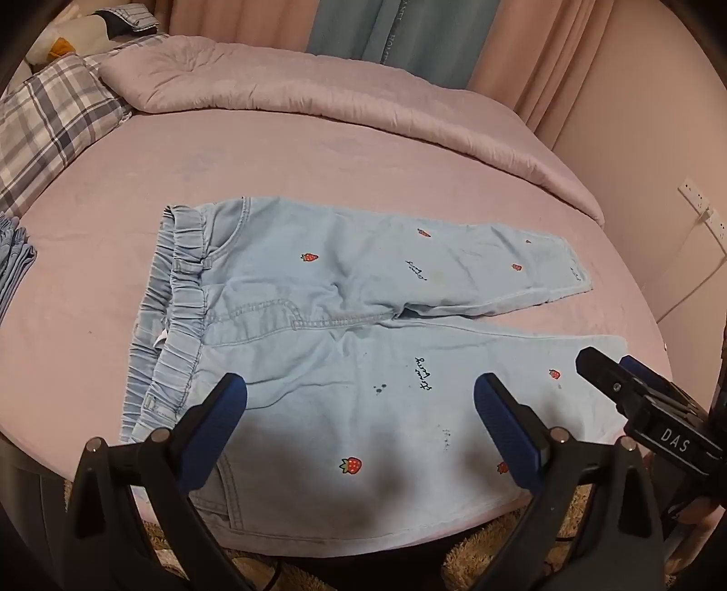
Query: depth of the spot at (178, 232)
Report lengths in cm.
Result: approx. 20.7 centimetres
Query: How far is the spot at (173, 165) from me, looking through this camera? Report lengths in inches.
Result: approx. 12.6 inches
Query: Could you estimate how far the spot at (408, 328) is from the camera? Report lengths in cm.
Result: approx. 24.4 centimetres
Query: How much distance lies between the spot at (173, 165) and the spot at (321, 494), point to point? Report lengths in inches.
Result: approx. 18.1 inches
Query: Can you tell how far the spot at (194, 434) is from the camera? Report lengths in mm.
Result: approx. 66 millimetres
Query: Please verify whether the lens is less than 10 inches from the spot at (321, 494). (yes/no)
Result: yes
